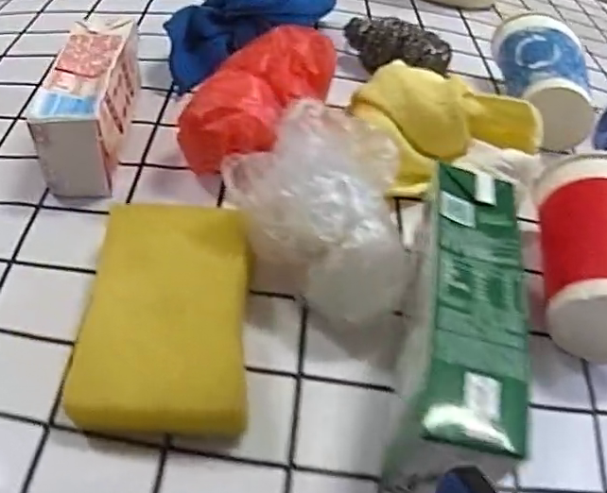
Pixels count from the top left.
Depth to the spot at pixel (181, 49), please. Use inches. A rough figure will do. 14
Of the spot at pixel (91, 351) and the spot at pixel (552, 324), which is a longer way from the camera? spot at pixel (552, 324)
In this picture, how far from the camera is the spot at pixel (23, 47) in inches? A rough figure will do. 14
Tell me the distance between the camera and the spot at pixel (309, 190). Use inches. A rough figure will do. 8
